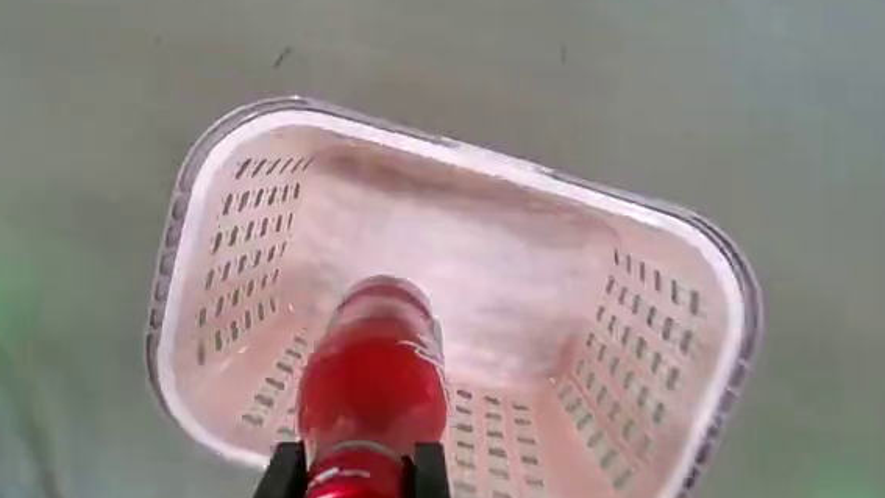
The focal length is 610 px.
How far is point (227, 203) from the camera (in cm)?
33.3
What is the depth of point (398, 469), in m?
0.139
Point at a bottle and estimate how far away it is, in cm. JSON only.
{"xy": [369, 411], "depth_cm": 16.6}
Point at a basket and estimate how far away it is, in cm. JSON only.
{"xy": [194, 230], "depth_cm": 30.8}
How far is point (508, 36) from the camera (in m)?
0.432
